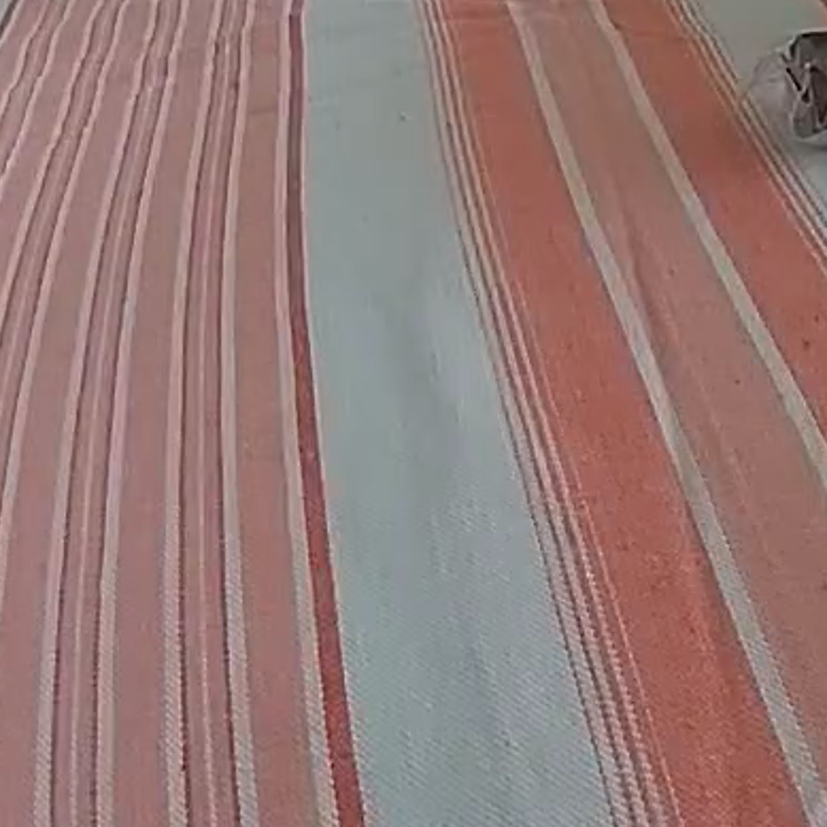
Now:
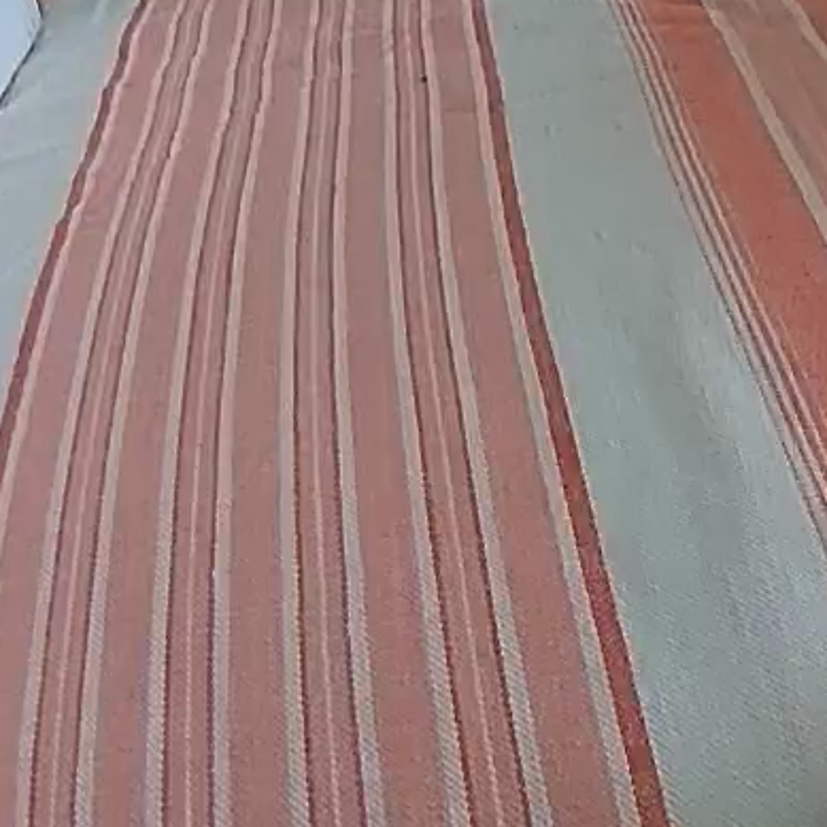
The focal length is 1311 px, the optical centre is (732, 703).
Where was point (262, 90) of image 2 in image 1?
[92, 105]
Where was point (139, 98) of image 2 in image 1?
out of view
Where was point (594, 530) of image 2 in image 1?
[320, 486]
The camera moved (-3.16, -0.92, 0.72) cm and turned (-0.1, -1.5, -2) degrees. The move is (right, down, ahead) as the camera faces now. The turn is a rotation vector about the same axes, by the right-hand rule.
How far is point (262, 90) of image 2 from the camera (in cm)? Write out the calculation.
Same point in image 1: (92, 105)
Lens distortion: too large to triangulate
Estimated depth ≈ 23.0 cm
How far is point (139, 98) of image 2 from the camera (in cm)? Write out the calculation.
Same point in image 1: out of view, so can't triangulate
Estimated depth ≈ 23.2 cm
